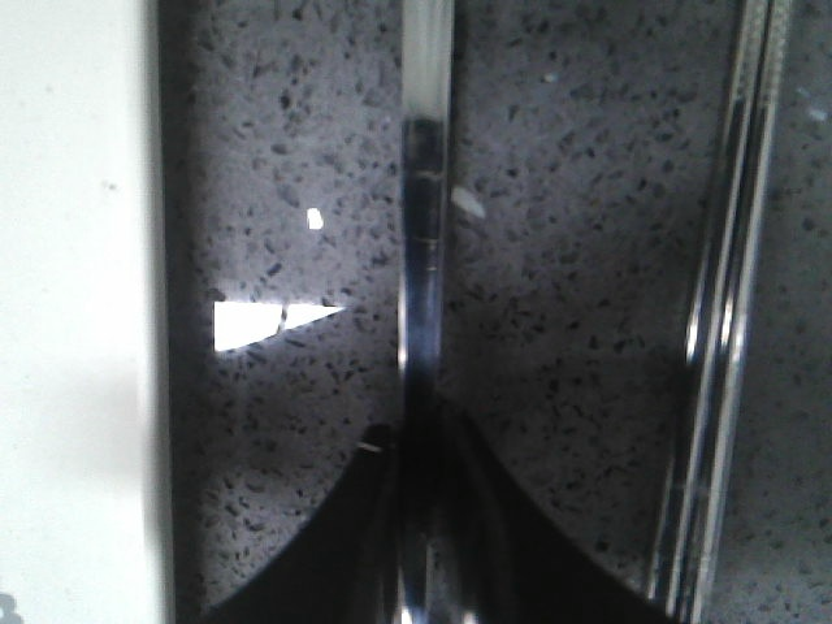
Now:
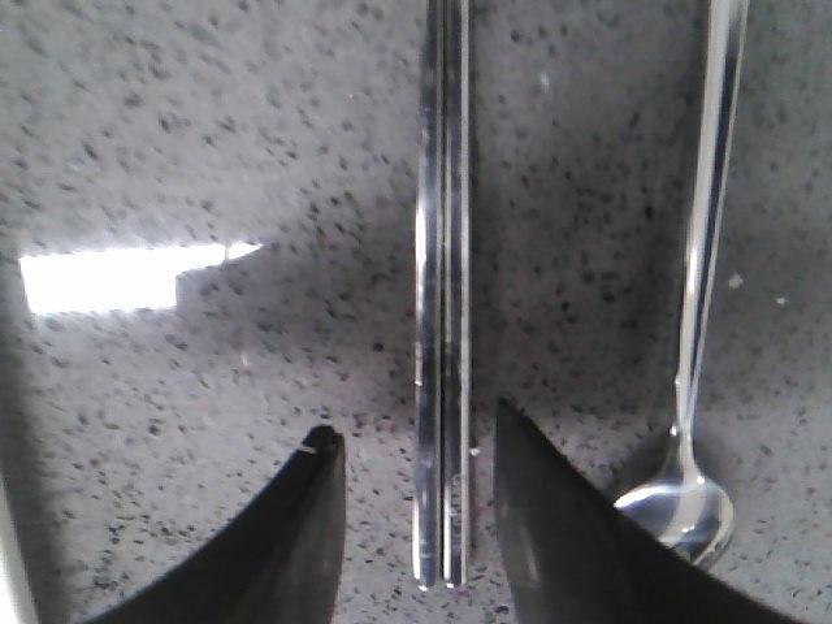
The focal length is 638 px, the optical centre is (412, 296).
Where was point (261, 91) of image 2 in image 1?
[520, 263]
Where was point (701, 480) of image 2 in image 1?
out of view
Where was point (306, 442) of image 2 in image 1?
on the gripper
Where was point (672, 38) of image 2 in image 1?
out of view
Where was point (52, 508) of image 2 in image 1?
out of view
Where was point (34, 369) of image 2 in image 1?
[224, 530]
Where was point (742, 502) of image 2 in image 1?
out of view
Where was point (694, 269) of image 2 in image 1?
out of view
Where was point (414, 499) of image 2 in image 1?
out of view
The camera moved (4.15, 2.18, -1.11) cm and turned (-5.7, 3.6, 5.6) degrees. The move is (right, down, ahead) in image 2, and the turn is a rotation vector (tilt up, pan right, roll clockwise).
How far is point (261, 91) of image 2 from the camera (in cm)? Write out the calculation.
Match in image 1: (520, 263)
Lens distortion: small
Without the rotation = (520, 263) rotated by (5.7, -3.6, -5.6) degrees = (473, 191)
Disparity in x = 473 - 261 = 212 px
Pixels from centre = 473 - 412 = 61 px
Depth = (focal length × move right - pixels from centre × move ahead) / disparity = (638 × 4.15 - 61 × (-1.11)) / 212 = (2647.7 - (-67.71)) / 212 = 2715.41 / 212 = 12.8 cm
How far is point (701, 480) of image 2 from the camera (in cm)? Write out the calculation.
Match in image 1: out of view, so can't triangulate
Estimated depth ≈ 15.8 cm
